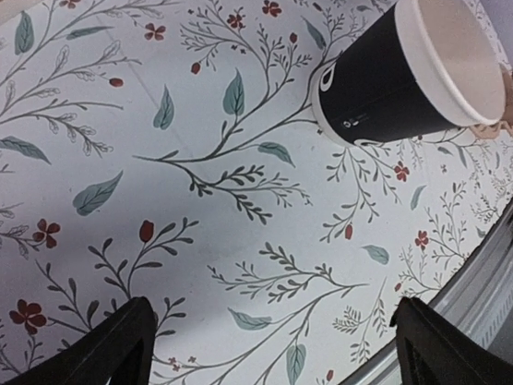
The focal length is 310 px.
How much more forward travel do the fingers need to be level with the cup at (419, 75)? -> 7.1 centimeters
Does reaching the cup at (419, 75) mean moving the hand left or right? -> right
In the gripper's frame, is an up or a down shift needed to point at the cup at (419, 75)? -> up
